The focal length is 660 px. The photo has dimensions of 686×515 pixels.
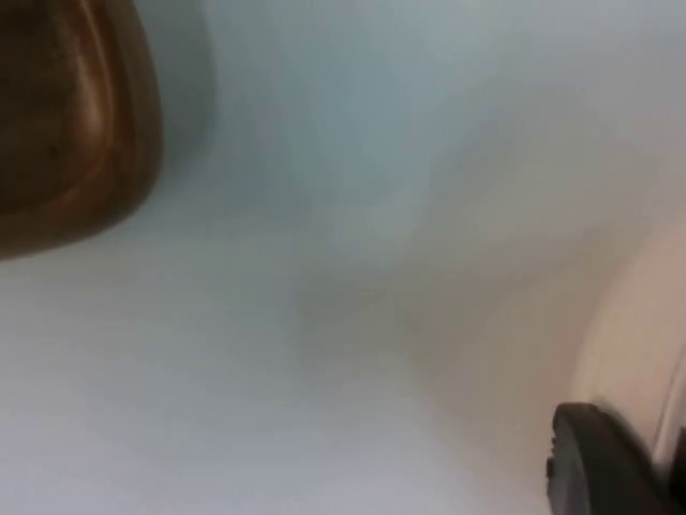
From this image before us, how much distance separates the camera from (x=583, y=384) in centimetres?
17.3

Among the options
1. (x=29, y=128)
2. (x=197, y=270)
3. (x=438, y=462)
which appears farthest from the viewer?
(x=438, y=462)

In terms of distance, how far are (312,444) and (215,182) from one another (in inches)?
2.61

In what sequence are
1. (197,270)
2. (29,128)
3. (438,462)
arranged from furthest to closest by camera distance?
(438,462) > (197,270) > (29,128)

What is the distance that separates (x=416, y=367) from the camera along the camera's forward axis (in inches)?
6.45

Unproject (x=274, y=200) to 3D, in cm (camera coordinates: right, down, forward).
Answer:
(-1.7, -1.6, 15.0)

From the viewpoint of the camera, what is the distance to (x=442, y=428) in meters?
0.167

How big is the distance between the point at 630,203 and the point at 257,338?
10.3 centimetres

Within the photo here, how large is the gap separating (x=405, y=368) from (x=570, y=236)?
0.055 metres

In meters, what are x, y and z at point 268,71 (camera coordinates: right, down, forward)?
(-0.017, -0.044, 0.147)

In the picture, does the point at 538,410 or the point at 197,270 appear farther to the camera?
the point at 538,410

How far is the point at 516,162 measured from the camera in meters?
0.164

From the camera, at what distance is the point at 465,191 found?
0.162 meters

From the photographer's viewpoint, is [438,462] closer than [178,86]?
No

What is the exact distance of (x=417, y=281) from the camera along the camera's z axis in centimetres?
16.1

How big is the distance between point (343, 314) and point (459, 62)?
66 millimetres

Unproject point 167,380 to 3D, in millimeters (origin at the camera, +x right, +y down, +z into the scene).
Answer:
(-41, 25, 149)

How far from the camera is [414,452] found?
0.545ft

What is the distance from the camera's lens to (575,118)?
0.547 ft

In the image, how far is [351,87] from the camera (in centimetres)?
15.2

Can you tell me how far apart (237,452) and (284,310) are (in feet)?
0.115

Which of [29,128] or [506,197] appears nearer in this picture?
[29,128]

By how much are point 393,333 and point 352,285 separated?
0.016m
